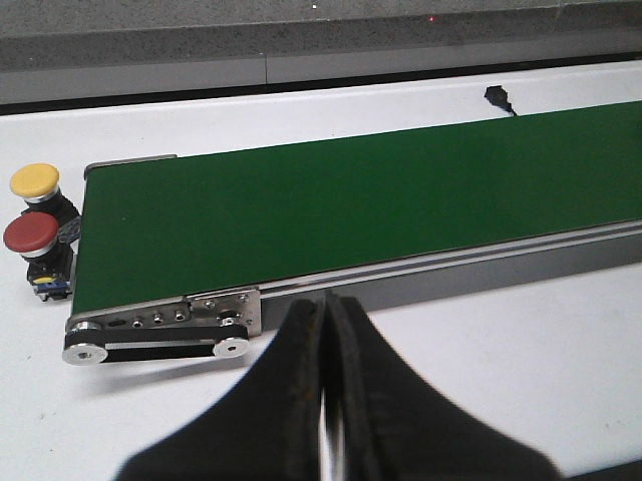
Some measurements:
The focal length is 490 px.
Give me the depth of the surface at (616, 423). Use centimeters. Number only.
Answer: 37.0
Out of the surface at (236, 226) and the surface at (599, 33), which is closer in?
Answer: surface at (236, 226)
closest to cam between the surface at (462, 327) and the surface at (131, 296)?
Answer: surface at (131, 296)
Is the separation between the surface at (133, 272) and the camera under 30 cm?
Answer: no
